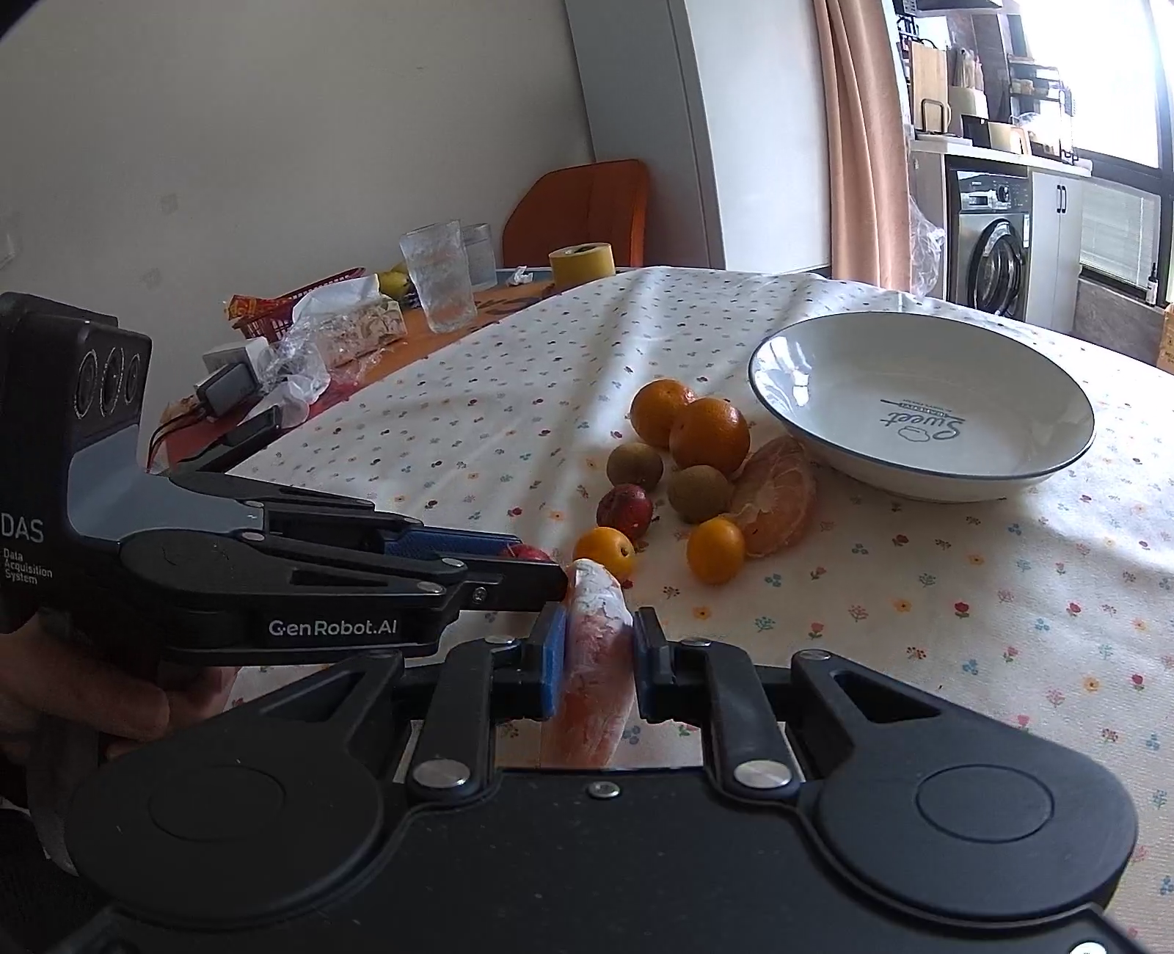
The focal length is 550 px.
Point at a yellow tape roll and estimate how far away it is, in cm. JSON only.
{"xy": [582, 265], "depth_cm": 63.9}
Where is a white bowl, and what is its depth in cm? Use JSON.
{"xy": [844, 346], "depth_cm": 34.0}
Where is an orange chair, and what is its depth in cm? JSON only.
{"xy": [580, 210], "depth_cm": 125.9}
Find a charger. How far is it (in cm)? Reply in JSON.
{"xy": [228, 382], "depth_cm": 53.0}
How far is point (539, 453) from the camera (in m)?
0.33
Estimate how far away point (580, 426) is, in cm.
33.0
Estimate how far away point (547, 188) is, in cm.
131.9
